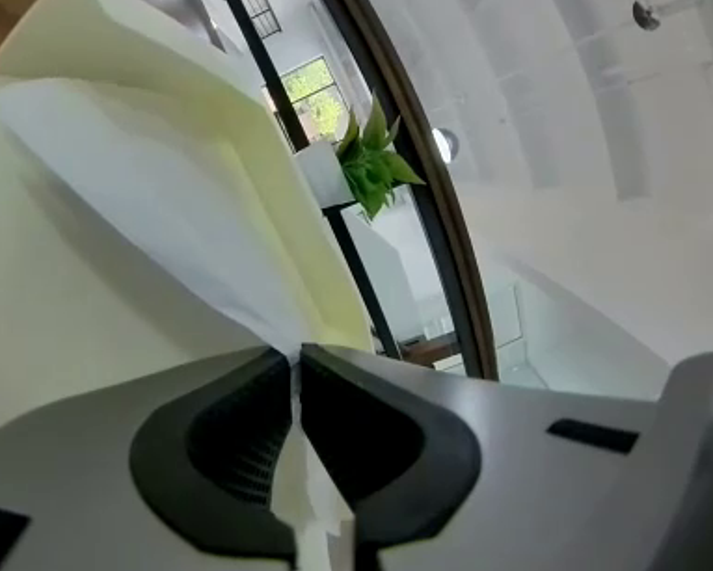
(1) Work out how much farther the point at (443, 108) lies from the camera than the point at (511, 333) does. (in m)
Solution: Approx. 0.70 m
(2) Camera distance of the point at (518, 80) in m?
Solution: Approx. 2.90 m
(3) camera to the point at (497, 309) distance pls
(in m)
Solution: Approx. 3.58 m
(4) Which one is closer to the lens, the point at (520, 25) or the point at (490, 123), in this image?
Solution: The point at (520, 25)
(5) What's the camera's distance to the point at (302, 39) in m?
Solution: Approx. 4.20 m
